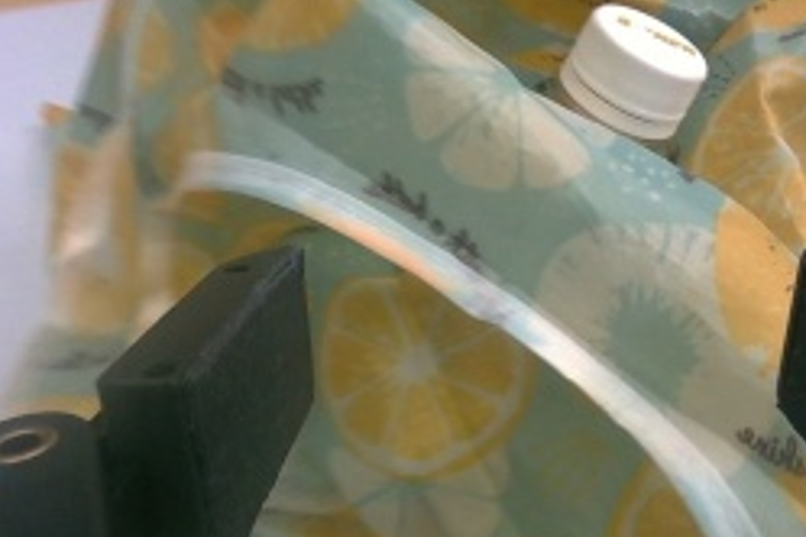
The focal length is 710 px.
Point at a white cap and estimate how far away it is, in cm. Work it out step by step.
Location: (632, 72)
Edge pixels: (578, 43), (686, 102)
Span in the image = √((686 - 578)² + (102 - 43)²) = 123 px
Real span ≈ 2.7 cm
Distance = focal length · real span / span in the image = 710 · 2.7 / 123 = 15.6 cm
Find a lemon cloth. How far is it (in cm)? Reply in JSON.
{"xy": [551, 483], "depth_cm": 13.5}
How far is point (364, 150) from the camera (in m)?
0.13
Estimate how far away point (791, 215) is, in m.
0.17
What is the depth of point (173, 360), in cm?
7.2
